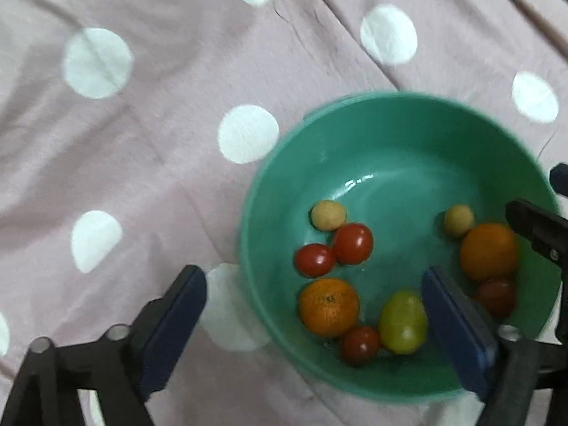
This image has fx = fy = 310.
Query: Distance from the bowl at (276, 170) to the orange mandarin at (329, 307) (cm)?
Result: 9.7 centimeters
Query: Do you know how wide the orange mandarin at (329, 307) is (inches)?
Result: 1.7 inches
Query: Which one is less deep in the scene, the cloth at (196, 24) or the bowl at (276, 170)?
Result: The bowl
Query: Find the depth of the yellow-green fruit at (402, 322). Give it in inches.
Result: 7.1 inches
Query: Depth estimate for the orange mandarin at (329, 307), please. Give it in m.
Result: 0.191 meters
